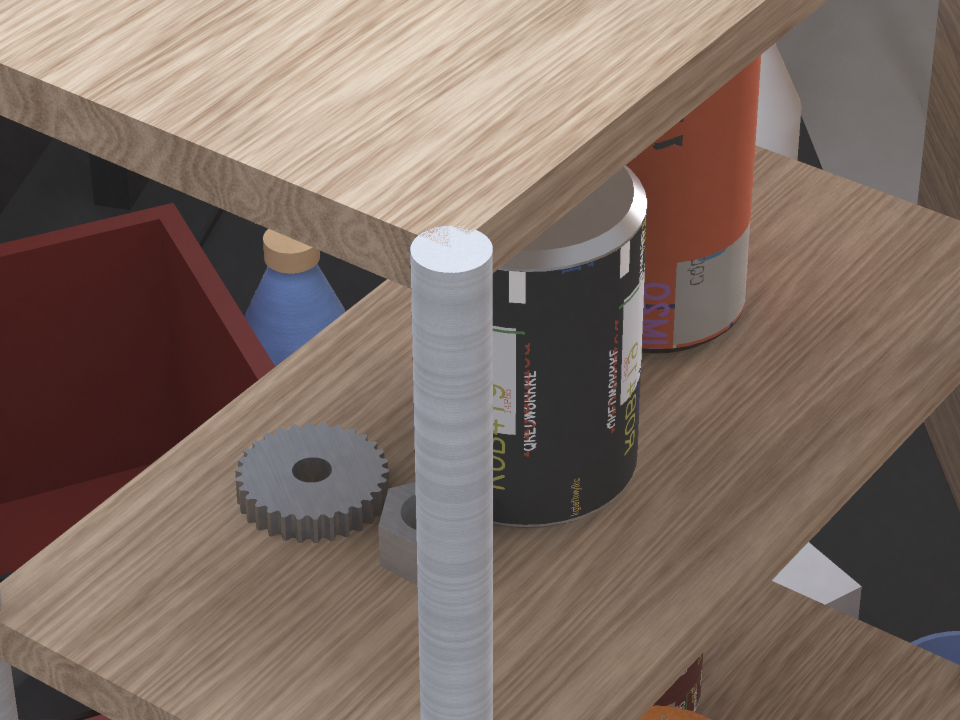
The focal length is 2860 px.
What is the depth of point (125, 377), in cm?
161.4
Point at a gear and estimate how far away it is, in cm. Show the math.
Location: (315, 504)
Edge pixels: (236, 482), (388, 482)
Size in the image = 388 − 236 = 152 px
Actual size ≈ 5.0 cm
Depth = focal length × actual size ÷ size in the image = 2860 × 5.0 ÷ 152 = 94.1 cm
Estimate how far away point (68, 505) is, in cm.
162.8
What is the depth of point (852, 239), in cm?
106.0
